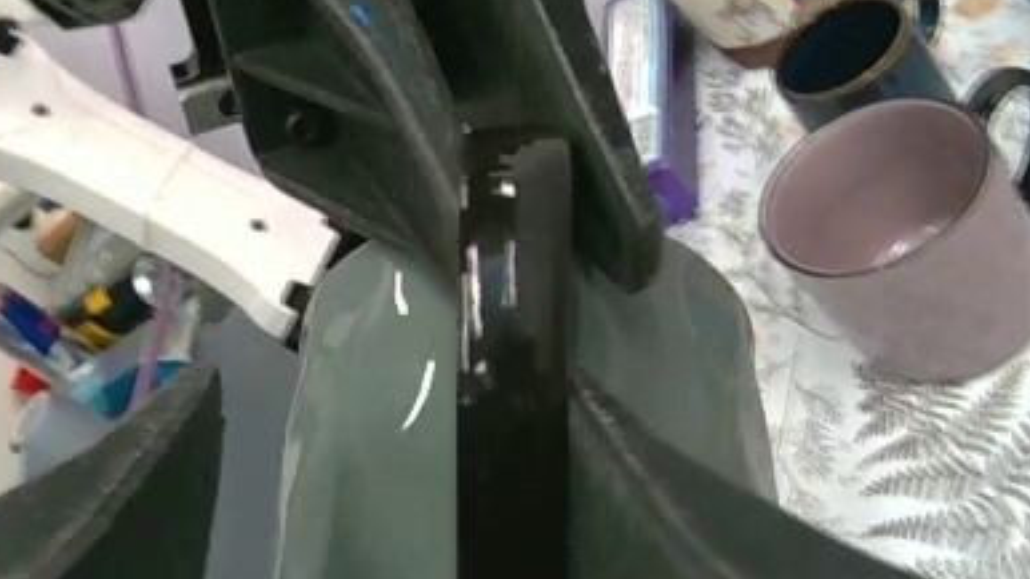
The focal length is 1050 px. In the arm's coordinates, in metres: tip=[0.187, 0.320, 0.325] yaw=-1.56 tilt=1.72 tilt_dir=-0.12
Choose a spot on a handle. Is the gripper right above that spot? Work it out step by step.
Handle: at (1007, 81)
Going straight down, the gripper lands at: (438, 432)
Error right in the image ≈ 0.125 m
Error up in the image ≈ 0.255 m
Image right, in the arm's axes = (cos(yaw), sin(yaw)) = (cos(-1.56), sin(-1.56)) = (0.011, -1.000)
Image up, in the arm's axes = (-sin(yaw), cos(yaw)) = (1.000, 0.011)
Move = error right * image right + error up * image up = 0.125 * (0.011, -1.000) + 0.255 * (1.000, 0.011) = (0.256, -0.122) m
Target = tip + move = (0.187, 0.320) + (0.256, -0.122) = (0.443, 0.198) m
Length of the move = sqrt(0.256^2 + (-0.122)^2) = 0.284 m
Lined up (within 0.02 m)? 0.284 >= 0.02, so no
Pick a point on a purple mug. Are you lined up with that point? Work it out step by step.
Purple mug: at (892, 212)
Going straight down, the gripper lands at: (438, 432)
Error right in the image ≈ 0.064 m
Error up in the image ≈ 0.265 m
Image right, in the arm's axes = (cos(yaw), sin(yaw)) = (cos(-1.56), sin(-1.56)) = (0.011, -1.000)
Image up, in the arm's axes = (-sin(yaw), cos(yaw)) = (1.000, 0.011)
Move = error right * image right + error up * image up = 0.064 * (0.011, -1.000) + 0.265 * (1.000, 0.011) = (0.266, -0.061) m
Target = tip + move = (0.187, 0.320) + (0.266, -0.061) = (0.453, 0.259) m
Length of the move = sqrt(0.266^2 + (-0.061)^2) = 0.273 m
Lined up (within 0.02 m)? 0.273 >= 0.02, so no
